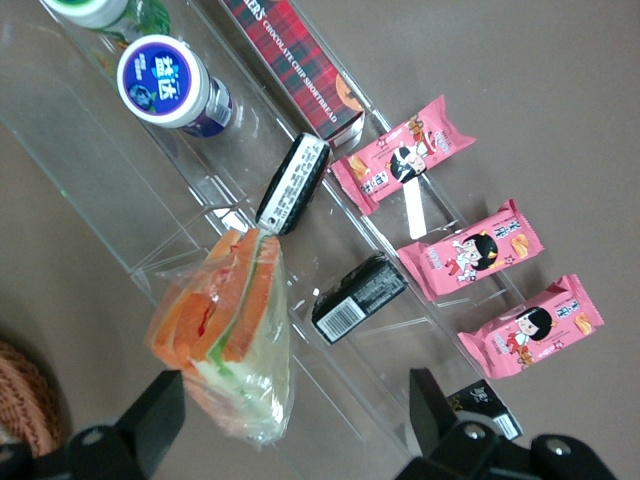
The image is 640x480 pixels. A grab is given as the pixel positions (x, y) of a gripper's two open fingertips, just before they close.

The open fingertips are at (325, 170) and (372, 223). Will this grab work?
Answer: No

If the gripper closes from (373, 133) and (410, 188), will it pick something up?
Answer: Yes

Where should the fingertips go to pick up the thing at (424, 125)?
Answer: [[378, 127], [419, 186]]

